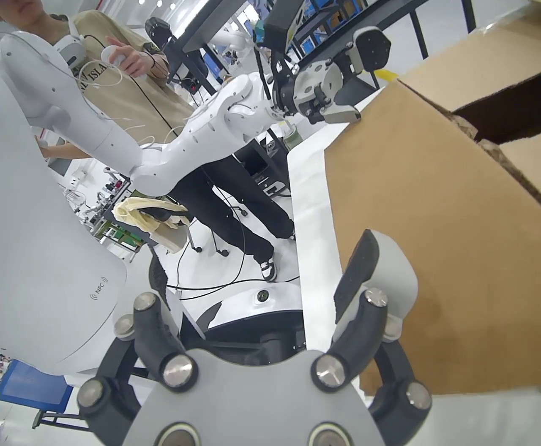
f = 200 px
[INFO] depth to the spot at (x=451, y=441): 157 mm
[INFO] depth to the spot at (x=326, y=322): 295 mm
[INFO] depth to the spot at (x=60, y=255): 267 mm
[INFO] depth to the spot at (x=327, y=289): 320 mm
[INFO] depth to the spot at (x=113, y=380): 70 mm
